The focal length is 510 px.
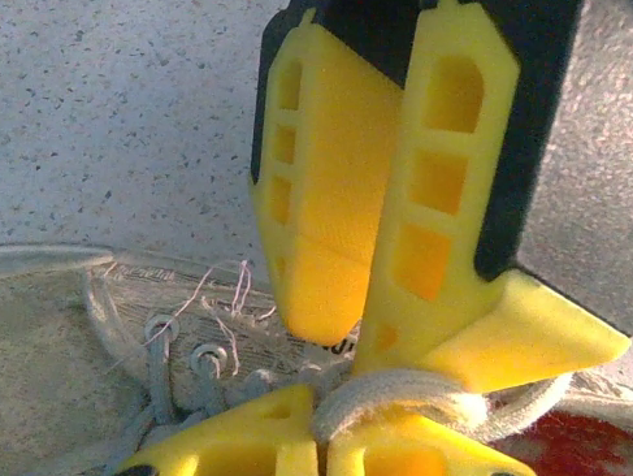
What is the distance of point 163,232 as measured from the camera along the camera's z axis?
0.641 ft

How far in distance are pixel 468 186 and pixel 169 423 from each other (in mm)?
90

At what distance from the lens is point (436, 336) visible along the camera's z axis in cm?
6.6

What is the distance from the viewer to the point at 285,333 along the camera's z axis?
0.432 ft

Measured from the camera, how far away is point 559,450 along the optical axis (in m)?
0.130

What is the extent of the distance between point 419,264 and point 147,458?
0.148ft

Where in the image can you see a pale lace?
[420,390]

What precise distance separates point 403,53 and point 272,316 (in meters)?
0.073

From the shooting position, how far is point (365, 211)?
0.107 meters

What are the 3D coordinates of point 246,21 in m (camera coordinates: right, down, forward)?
(-0.035, -0.109, 0.252)

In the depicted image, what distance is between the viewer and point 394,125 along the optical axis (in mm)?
106

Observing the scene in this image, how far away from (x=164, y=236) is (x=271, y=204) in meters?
0.103

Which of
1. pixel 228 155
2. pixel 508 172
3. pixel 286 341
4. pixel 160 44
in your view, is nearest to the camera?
pixel 508 172

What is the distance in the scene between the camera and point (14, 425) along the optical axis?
0.130m

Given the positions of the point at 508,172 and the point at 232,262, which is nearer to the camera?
the point at 508,172

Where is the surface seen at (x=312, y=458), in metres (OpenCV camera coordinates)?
(-0.001, 0.029, 0.067)

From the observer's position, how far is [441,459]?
6.9 centimetres

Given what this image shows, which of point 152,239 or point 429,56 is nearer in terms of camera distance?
point 429,56
